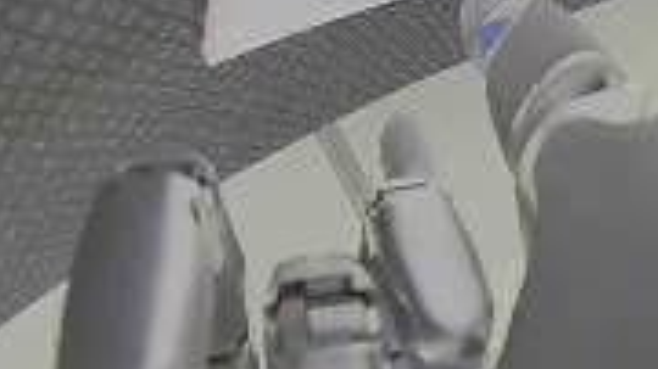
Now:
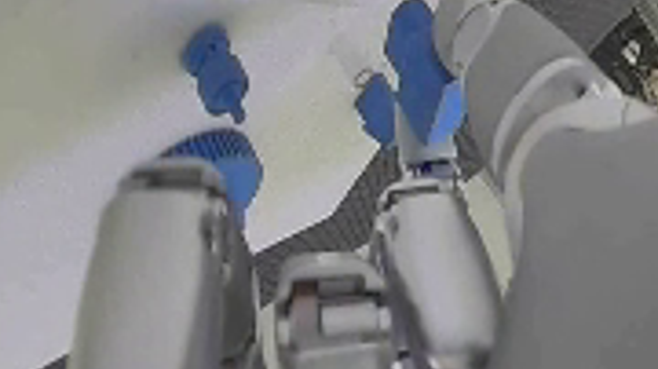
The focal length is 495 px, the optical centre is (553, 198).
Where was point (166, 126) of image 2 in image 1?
out of view
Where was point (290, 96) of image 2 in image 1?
out of view
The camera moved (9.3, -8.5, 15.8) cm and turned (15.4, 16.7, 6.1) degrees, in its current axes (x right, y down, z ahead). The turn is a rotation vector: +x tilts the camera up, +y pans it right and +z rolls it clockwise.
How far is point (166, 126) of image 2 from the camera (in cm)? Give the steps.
In image 1: out of view, so can't triangulate
Depth by eye: about 12.2 cm
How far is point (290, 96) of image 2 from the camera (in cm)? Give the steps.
In image 1: out of view, so can't triangulate
Depth by eye: about 17.4 cm
